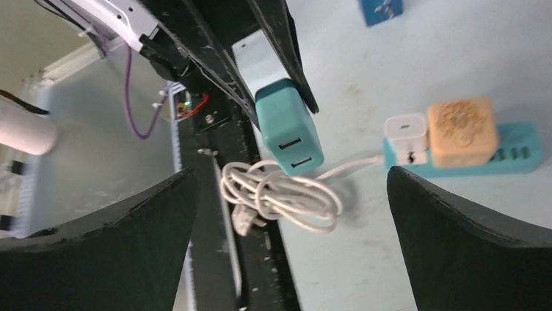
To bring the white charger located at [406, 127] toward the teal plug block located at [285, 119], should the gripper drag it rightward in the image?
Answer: No.
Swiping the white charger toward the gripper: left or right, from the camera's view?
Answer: Left.
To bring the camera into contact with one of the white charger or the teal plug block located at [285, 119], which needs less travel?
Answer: The teal plug block.
